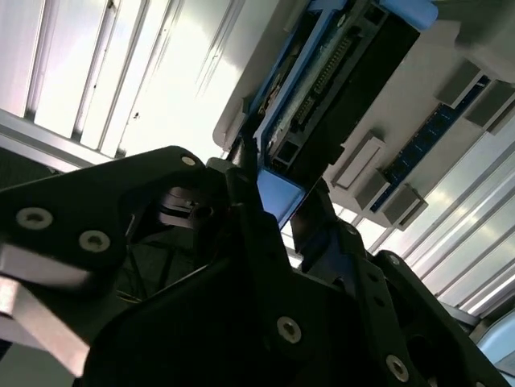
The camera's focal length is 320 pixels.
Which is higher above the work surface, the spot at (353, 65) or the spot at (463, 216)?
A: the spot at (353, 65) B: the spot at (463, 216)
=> A
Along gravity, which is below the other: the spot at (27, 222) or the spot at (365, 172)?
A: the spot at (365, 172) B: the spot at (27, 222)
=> A
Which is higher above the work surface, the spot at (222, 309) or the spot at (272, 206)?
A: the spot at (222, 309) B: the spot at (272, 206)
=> A
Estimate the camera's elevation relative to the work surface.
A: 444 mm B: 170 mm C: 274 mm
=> C
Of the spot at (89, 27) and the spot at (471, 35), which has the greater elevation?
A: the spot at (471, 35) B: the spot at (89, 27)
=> A
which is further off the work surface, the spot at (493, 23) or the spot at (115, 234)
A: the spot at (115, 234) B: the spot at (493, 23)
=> A
